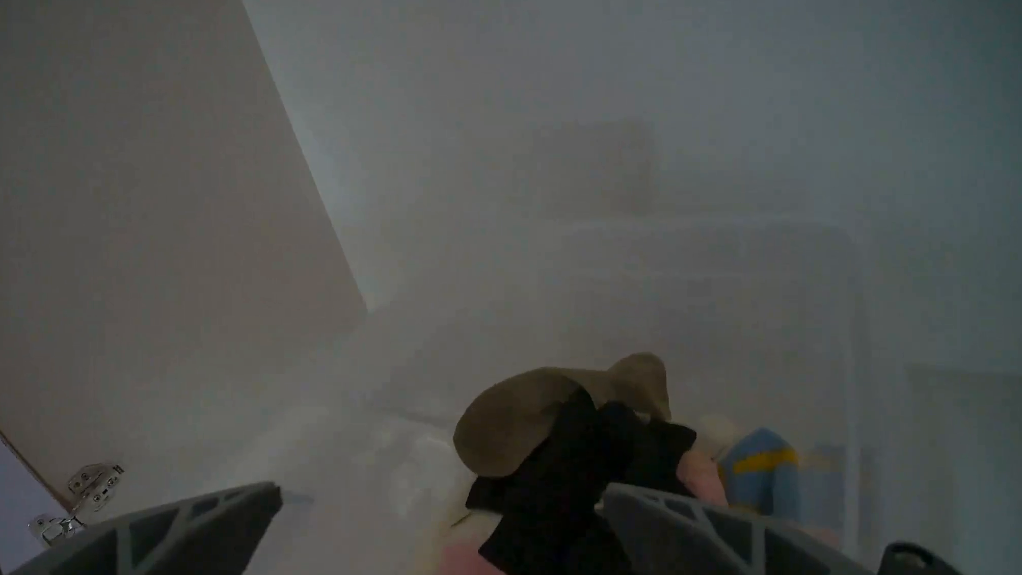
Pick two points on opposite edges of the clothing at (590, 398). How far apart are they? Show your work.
True span ≈ 17.5 cm
Edge pixels: (454, 444), (665, 373)
Apparent span = √((665 - 454)² + (444 - 373)²) = 223 px
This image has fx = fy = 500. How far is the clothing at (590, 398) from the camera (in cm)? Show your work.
Depth = focal length · true span / apparent span = 500 · 17.5 / 223 = 39.2 cm
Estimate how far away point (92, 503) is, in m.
0.51
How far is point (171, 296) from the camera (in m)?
0.57
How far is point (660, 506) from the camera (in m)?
0.09
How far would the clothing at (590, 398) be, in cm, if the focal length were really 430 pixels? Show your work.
Depth = focal length · true span / apparent span = 430 · 17.5 / 223 = 33.7 cm
